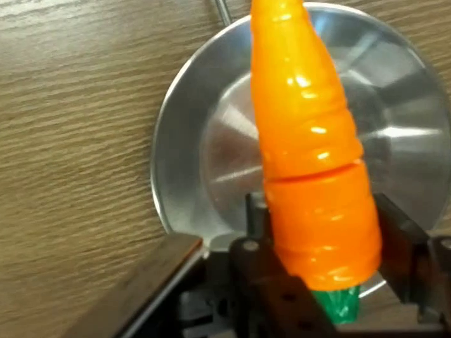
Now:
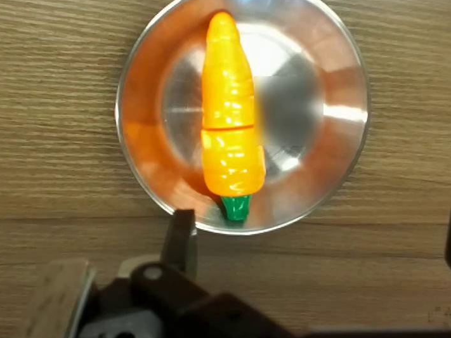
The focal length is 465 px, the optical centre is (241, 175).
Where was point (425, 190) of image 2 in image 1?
out of view
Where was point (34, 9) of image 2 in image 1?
[40, 133]
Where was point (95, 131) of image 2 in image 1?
[145, 238]
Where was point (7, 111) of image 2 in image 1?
[47, 249]
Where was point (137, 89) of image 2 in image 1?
[174, 180]
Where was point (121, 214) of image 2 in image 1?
hidden
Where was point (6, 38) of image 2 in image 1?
[22, 173]
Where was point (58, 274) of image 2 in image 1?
on the gripper
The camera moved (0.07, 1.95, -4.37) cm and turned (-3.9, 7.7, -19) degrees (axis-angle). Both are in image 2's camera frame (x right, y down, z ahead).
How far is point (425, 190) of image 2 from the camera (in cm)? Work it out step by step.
Same point in image 1: out of view, so can't triangulate
Depth by eye ≈ 31.2 cm
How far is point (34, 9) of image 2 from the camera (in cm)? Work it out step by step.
Same point in image 1: (40, 133)
Lens distortion: small
With the camera's turn undone = (40, 133) rotated by (3.9, -7.7, 19) degrees = (-9, 18)
Parallax in x = -9 - 34 = -43 px
Pixels from centre = -9 - 241 = -250 px
Depth = (focal length × move right - pixels from centre × move ahead) / parallax = (465 × 0.07 - (-250) × (-4.37)) / (-43) = (32.55 - 1092.5) / (-43) = -1059.95 / (-43) = 24.7 cm
